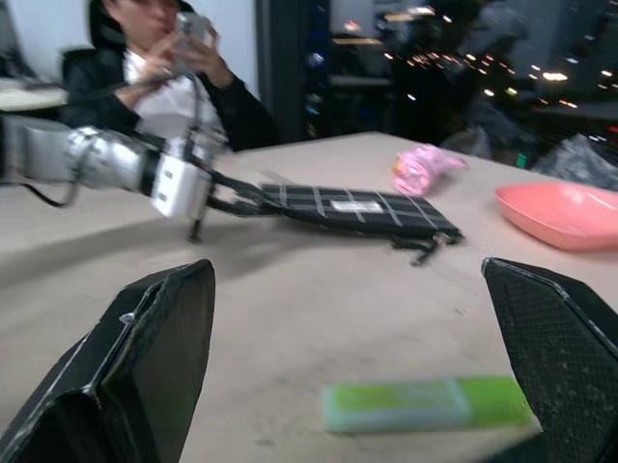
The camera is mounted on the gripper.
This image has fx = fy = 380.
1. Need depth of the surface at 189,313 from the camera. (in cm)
about 7.9 centimetres
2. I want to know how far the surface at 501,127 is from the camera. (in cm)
about 109.4 centimetres
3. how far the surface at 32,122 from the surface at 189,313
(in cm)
about 36.3 centimetres
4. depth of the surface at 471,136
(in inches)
about 37.1 inches
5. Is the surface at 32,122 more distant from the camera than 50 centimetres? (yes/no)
no
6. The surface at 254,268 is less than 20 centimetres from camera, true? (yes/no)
no
